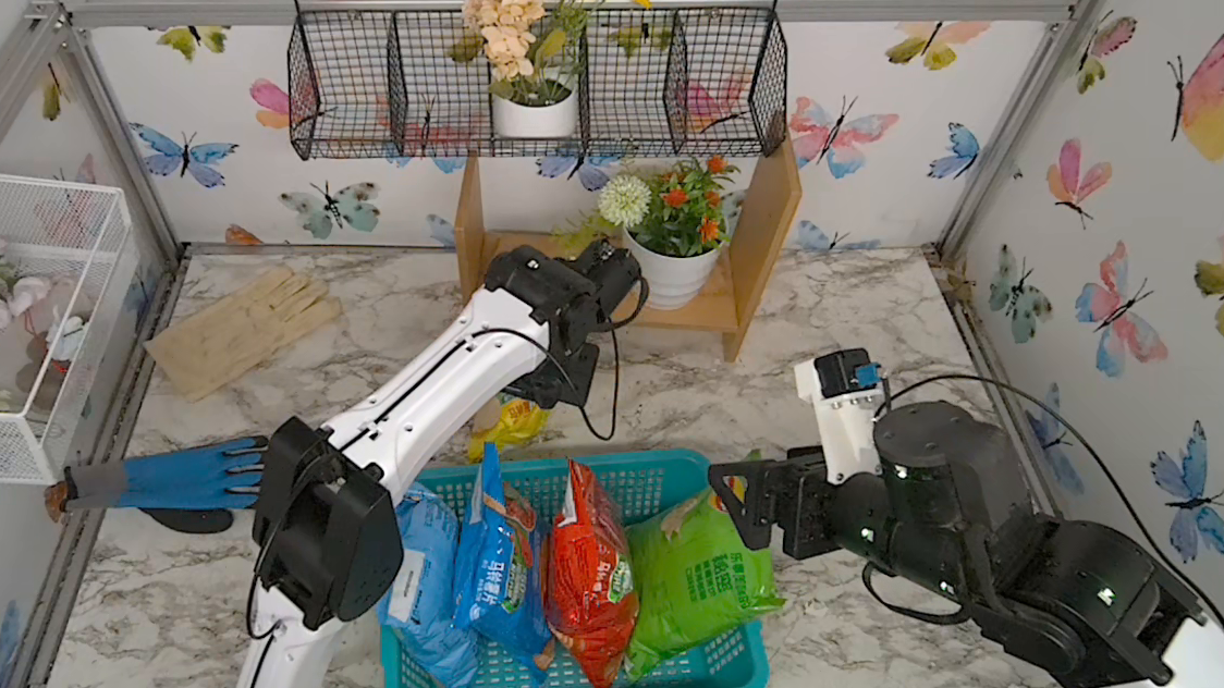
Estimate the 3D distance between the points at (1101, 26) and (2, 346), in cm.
121.4
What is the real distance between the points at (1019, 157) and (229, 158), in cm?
107.9
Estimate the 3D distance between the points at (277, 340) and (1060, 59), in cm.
105.0
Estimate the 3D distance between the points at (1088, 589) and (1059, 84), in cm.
80.5
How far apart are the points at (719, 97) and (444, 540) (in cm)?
64.6
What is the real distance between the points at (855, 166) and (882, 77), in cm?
14.2
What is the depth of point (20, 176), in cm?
75.6
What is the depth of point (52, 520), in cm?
99.0
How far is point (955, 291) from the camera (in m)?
1.215
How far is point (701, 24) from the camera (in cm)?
95.6
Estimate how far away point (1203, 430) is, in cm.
80.8
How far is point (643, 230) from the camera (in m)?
1.001
